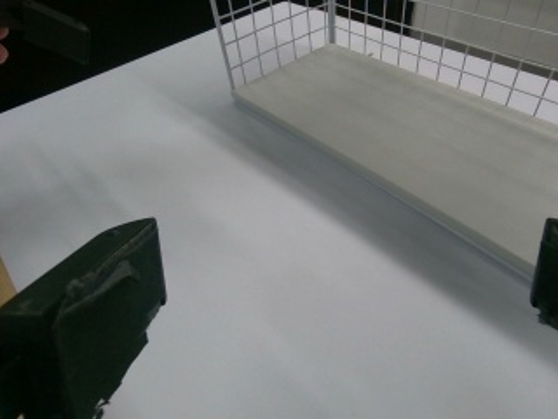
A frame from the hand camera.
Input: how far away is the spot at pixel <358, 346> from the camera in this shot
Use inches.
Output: roughly 8.7 in
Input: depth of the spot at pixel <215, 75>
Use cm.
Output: roughly 47.3 cm
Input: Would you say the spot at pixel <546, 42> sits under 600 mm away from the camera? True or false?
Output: false
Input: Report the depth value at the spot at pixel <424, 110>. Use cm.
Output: roughly 34.4 cm
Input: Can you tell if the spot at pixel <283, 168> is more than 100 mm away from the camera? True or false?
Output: true
